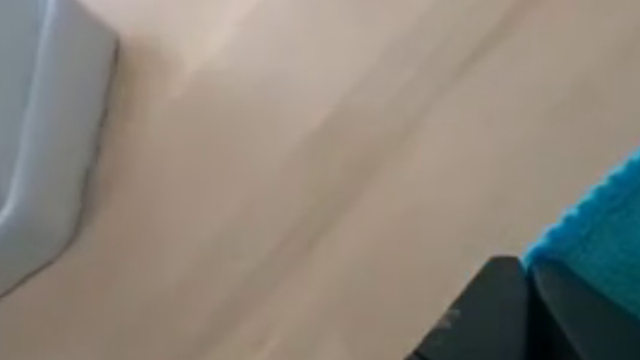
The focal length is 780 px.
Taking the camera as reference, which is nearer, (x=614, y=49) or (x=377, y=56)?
(x=614, y=49)

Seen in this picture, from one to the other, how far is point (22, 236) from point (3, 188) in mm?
16

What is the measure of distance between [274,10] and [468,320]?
15.6 centimetres

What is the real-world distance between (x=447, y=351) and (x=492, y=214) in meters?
0.10

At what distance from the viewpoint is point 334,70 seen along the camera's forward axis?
0.20 metres

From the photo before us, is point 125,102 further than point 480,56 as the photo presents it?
Yes

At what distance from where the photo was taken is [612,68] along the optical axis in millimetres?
160

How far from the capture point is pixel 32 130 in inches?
8.80

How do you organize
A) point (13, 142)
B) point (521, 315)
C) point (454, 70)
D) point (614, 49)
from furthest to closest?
1. point (13, 142)
2. point (454, 70)
3. point (614, 49)
4. point (521, 315)

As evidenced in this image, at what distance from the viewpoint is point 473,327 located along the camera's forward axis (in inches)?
3.11

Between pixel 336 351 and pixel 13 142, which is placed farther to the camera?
pixel 13 142

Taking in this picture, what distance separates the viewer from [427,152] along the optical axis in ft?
0.59

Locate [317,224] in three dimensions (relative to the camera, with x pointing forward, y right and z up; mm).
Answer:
(193, 0, -11)

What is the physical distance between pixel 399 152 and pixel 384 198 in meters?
0.01

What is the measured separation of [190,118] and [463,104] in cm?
8.5

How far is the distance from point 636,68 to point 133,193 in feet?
0.47

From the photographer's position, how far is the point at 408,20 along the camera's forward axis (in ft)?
0.64

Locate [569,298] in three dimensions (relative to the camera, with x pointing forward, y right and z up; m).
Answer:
(0.085, 0.028, -0.014)

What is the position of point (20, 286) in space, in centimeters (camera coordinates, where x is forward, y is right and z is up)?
(24.7, -8.5, -3.1)

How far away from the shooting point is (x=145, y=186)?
0.23 meters

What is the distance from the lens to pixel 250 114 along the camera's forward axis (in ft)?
0.71

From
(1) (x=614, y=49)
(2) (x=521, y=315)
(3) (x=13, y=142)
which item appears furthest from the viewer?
(3) (x=13, y=142)

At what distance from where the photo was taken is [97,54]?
0.802ft
